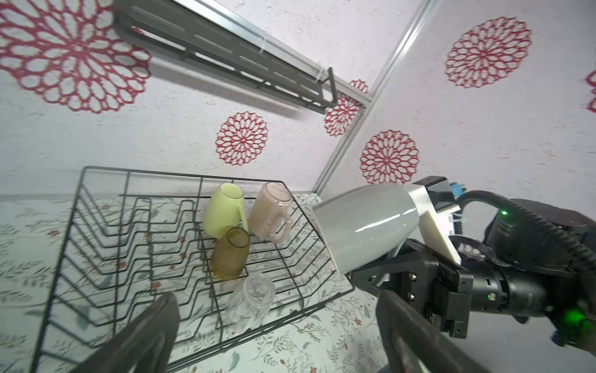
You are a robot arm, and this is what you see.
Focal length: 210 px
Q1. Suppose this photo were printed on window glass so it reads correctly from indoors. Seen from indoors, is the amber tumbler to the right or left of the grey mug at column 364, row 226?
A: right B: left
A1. B

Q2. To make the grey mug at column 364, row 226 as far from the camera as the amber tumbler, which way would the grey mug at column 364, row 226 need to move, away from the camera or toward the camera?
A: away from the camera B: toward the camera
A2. A

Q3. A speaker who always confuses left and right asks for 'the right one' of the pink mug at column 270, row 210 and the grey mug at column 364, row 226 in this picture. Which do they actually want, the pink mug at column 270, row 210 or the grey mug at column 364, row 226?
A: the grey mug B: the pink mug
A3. B

